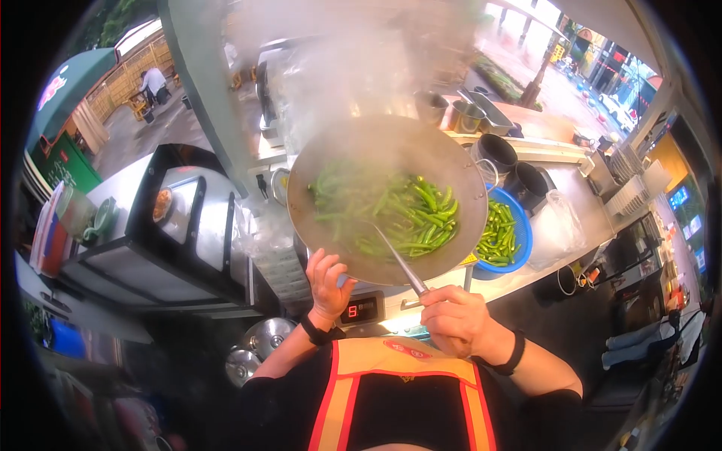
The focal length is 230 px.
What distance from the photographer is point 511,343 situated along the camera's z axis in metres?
0.26

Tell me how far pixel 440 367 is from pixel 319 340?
0.767ft

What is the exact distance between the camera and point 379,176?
54.9 centimetres

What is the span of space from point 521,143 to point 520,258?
658mm

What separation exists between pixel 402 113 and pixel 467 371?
26.29 inches

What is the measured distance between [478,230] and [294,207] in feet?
1.30

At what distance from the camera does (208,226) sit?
0.67m

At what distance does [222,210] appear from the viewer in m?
0.81

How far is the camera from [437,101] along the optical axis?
0.83 m

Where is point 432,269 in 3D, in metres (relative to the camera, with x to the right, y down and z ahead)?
(0.118, 0.067, 0.419)

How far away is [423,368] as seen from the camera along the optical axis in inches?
10.80

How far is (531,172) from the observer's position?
68.8 centimetres

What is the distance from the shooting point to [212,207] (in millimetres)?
714

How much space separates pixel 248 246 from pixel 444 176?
64.8 cm

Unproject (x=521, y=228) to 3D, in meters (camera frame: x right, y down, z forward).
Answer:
(0.533, -0.016, 0.685)

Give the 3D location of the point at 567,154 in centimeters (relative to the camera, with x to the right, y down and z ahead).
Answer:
(121.5, -48.4, 96.5)

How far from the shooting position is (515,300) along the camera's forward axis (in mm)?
1419

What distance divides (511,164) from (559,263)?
45.6cm
